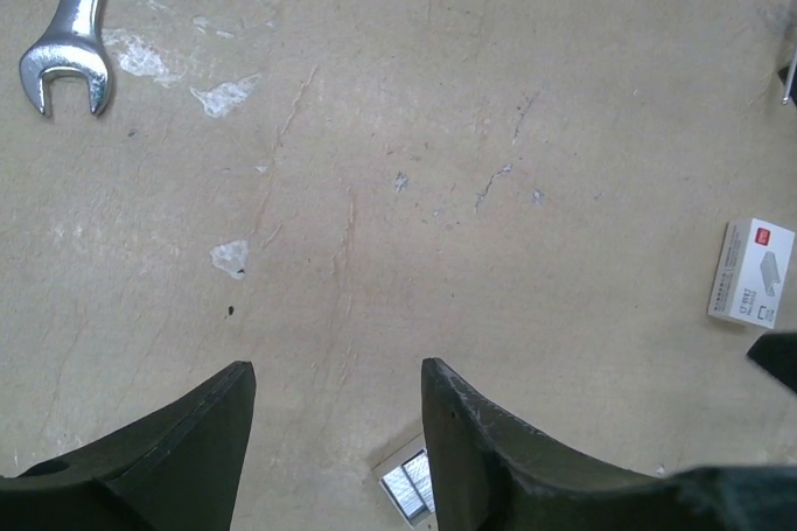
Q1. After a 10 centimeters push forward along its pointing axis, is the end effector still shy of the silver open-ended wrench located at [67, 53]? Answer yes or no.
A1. yes

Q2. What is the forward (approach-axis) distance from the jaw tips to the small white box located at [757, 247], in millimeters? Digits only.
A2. 109

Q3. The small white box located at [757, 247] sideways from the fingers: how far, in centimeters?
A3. right by 21.6

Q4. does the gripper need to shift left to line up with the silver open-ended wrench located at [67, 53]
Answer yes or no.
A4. yes

